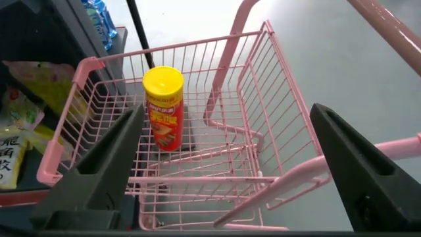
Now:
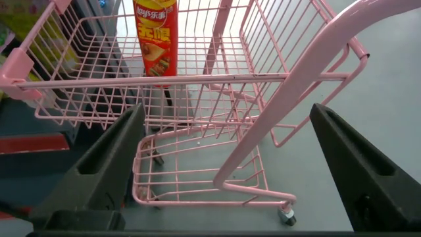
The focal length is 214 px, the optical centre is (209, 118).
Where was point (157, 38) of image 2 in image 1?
[166, 121]
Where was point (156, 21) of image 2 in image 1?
[166, 113]
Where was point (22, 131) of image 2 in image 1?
[45, 186]
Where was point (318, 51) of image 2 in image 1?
[293, 180]
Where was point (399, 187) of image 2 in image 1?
on the gripper
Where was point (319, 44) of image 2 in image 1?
[294, 176]
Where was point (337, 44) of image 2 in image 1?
[306, 179]
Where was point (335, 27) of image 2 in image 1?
[305, 170]
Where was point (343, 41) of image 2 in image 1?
[311, 178]
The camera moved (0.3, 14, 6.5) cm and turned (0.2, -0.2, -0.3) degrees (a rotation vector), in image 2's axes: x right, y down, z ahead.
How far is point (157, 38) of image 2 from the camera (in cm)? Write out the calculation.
Same point in image 1: (166, 121)
Lens distortion: small
Without the rotation = (166, 121) rotated by (-0.2, 0.2, 0.3) degrees = (167, 122)
Parallax in y = 122 - 38 = 84 px
Pixels from centre = 122 - 118 = 4 px
Depth = (focal length * move down - pixels from centre * move ahead) / parallax = (214 * 14 - 4 * 6.5) / 84 = (2996 - 26) / 84 = 2970 / 84 = 35.4 cm
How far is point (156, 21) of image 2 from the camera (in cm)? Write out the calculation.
Same point in image 1: (166, 113)
Lens distortion: small
Without the rotation = (166, 113) rotated by (-0.2, 0.2, 0.3) degrees = (167, 114)
Parallax in y = 114 - 21 = 93 px
Pixels from centre = 114 - 118 = -4 px
Depth = (focal length * move down - pixels from centre * move ahead) / parallax = (214 * 14 - (-4) * 6.5) / 93 = (2996 - (-26)) / 93 = 3022 / 93 = 32.5 cm
